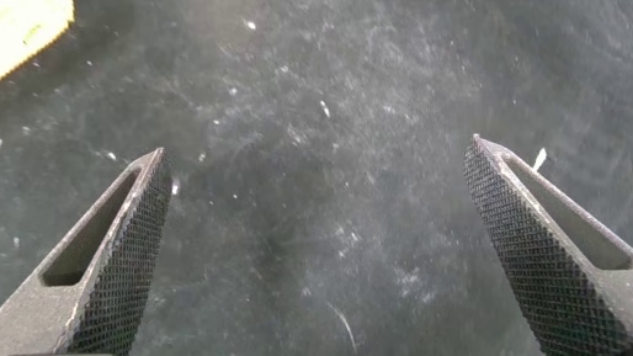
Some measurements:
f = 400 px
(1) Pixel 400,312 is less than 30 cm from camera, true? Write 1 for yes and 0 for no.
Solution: 1
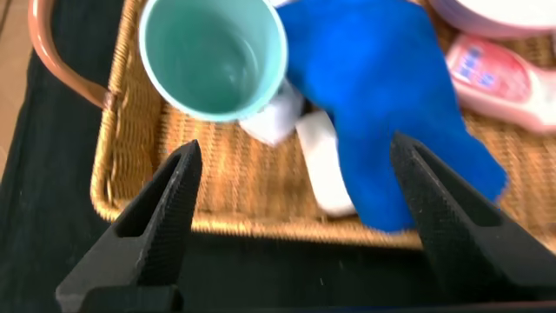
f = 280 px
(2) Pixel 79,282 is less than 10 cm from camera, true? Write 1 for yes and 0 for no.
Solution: 1
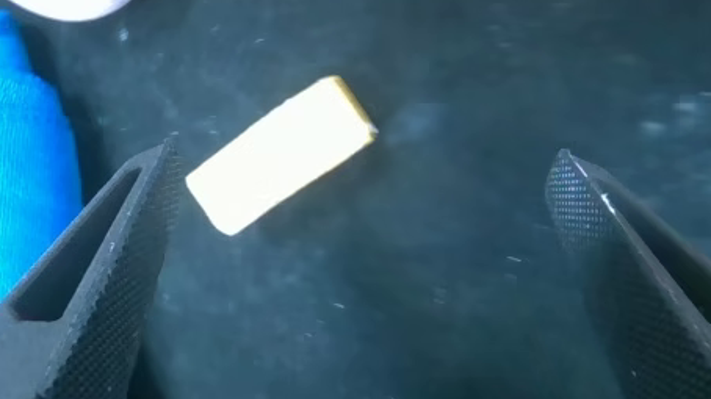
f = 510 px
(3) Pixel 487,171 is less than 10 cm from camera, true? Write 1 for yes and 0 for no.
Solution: 0
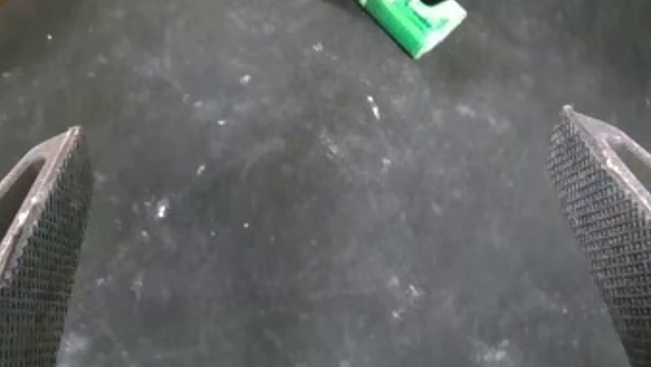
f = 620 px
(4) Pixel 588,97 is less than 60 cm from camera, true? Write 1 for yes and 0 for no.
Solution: 1
